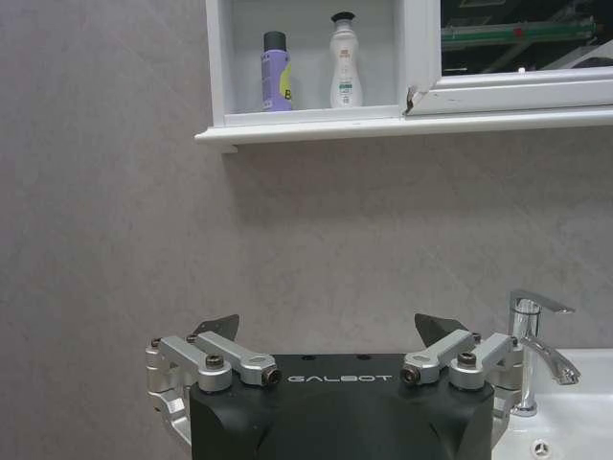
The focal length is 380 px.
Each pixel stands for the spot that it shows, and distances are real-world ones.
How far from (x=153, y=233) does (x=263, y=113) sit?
1.018 ft

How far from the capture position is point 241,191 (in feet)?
2.158

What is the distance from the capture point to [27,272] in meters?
0.707

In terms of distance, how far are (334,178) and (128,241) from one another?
0.390 meters

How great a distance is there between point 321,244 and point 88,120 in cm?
47.3

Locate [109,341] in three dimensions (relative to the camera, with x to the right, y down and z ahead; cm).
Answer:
(-37.7, 20.0, 70.9)

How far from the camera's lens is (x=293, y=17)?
625 mm

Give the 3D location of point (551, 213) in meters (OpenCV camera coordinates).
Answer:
(0.403, -0.038, 0.621)

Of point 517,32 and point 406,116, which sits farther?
point 517,32

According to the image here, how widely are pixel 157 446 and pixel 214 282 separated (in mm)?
351

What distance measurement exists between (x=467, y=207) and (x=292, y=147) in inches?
12.24

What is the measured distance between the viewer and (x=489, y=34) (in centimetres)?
61.3

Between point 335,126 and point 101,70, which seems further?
point 101,70

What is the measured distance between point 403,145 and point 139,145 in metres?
0.461

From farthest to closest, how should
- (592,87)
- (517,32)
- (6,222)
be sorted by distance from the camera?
(6,222)
(517,32)
(592,87)

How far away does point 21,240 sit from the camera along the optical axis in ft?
2.299

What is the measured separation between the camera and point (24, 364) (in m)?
0.728

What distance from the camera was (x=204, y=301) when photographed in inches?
27.00

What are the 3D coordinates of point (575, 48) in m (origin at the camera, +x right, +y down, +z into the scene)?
(0.451, -0.318, 0.631)

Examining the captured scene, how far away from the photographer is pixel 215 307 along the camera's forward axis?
0.685 meters

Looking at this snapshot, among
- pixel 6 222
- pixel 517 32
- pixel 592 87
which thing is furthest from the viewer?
pixel 6 222

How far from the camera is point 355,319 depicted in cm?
66.4

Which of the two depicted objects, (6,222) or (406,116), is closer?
(406,116)
